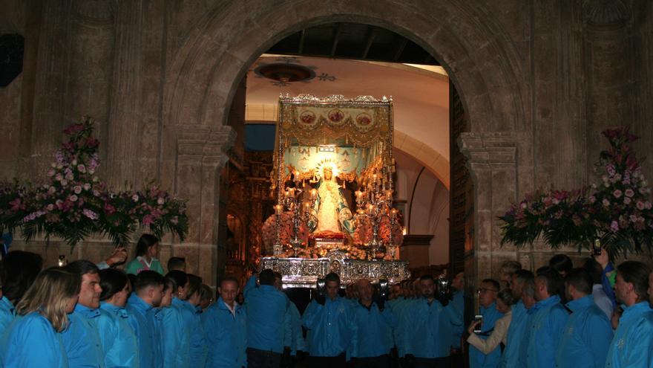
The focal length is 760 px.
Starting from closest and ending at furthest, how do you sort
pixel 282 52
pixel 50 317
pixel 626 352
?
pixel 50 317 < pixel 626 352 < pixel 282 52

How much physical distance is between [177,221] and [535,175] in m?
4.07

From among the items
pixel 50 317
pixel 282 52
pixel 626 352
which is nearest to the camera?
pixel 50 317

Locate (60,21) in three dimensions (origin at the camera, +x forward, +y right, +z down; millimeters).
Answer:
(8633, -3022, -1846)

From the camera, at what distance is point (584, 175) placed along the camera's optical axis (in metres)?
8.59

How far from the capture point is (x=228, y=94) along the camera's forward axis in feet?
29.4

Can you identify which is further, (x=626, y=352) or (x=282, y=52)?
(x=282, y=52)

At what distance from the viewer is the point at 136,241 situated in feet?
27.7

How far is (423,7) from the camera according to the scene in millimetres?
9188

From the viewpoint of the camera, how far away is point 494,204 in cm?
877

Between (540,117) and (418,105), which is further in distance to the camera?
(418,105)

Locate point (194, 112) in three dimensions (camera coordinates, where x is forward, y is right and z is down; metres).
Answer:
(8.83, -1.53, -0.83)

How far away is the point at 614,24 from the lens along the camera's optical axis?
910cm

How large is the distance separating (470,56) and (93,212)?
4.76 metres

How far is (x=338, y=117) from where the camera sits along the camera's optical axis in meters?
14.6

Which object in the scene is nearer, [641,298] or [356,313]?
[641,298]

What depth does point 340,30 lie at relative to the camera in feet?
36.9

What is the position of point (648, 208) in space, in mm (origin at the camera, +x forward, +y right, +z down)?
(6965, 2948, 224)

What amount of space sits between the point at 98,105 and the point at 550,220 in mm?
5195

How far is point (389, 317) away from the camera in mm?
9195

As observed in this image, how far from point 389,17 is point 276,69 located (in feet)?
26.8

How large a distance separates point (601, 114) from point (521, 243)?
221 cm

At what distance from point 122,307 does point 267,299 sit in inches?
128
